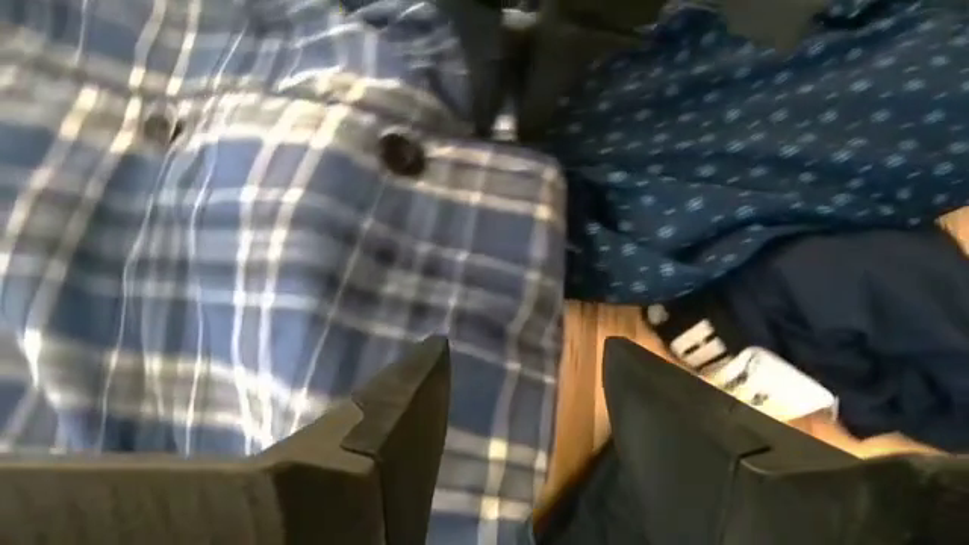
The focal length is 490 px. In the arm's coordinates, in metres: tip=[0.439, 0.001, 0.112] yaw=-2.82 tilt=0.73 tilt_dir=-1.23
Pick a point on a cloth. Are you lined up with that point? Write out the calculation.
Cloth: pixel (732, 144)
Going straight down, the gripper lands at: (522, 403)
Offset right in the image ≈ 0.090 m
Offset up in the image ≈ 0.104 m
Image right, in the arm's axes = (cos(yaw), sin(yaw)) = (cos(-2.82), sin(-2.82)) = (-0.949, -0.316)
Image up, in the arm's axes = (-sin(yaw), cos(yaw)) = (0.316, -0.949)
Move = offset right × image right + offset up × image up = 0.090 × (-0.949, -0.316) + 0.104 × (0.316, -0.949) = (-0.053, -0.127) m
Target = tip + move = (0.439, 0.001) + (-0.053, -0.127) = (0.386, -0.126) m
Distance to move = √((-0.053)² + (-0.127)²) = 0.138 m
Lined up (within 0.02 m)? 0.138 ≥ 0.02, so no
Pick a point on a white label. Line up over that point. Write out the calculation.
White label: pixel (759, 377)
Going straight down, the gripper lands at: (522, 403)
Offset right in the image ≈ 0.091 m
Offset up in the image ≈ 0.010 m
Image right, in the arm's axes = (cos(yaw), sin(yaw)) = (cos(-2.82), sin(-2.82)) = (-0.949, -0.316)
Image up, in the arm's axes = (-sin(yaw), cos(yaw)) = (0.316, -0.949)
Move = offset right × image right + offset up × image up = 0.091 × (-0.949, -0.316) + 0.010 × (0.316, -0.949) = (-0.083, -0.038) m
Target = tip + move = (0.439, 0.001) + (-0.083, -0.038) = (0.356, -0.037) m
Distance to move = √((-0.083)² + (-0.038)²) = 0.091 m
Lined up before the move (within 0.02 m)? 0.091 ≥ 0.02, so no
